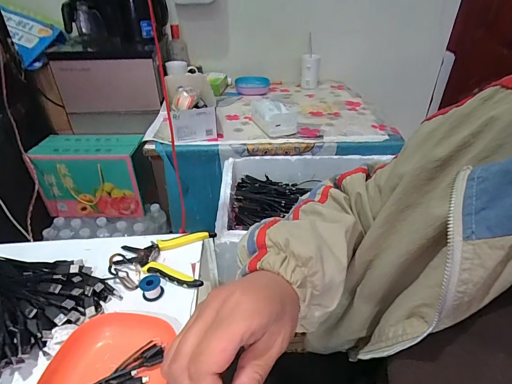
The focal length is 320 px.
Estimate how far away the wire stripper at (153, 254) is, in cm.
53.3
